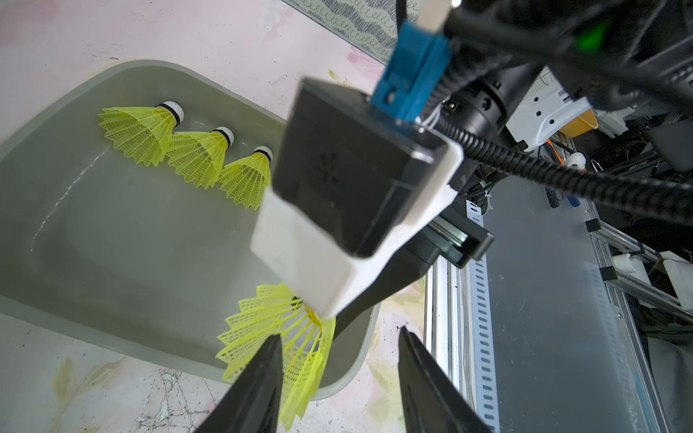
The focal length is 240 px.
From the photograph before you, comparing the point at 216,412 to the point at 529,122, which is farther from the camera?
the point at 529,122

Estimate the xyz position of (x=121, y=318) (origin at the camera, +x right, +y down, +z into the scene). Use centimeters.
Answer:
(-20.1, 9.2, 22.2)

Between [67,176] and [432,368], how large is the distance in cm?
35.3

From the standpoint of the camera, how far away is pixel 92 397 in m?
0.206

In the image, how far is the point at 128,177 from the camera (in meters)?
0.271

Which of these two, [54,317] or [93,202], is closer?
[54,317]

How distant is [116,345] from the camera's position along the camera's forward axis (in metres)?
0.178

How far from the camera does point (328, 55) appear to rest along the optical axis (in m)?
0.491

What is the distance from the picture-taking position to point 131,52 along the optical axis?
0.330 metres

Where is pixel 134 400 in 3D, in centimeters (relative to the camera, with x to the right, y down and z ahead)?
(-18.3, 15.8, 21.5)

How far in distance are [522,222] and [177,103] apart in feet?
2.198

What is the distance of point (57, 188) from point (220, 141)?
0.154 meters

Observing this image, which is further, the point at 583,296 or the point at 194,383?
the point at 583,296

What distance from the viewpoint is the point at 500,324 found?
411mm

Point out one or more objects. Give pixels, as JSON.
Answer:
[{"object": "held shuttlecock", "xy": [270, 315]}]

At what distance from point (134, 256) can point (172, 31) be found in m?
0.324

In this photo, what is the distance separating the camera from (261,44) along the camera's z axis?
43.1cm

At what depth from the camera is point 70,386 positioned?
204 mm
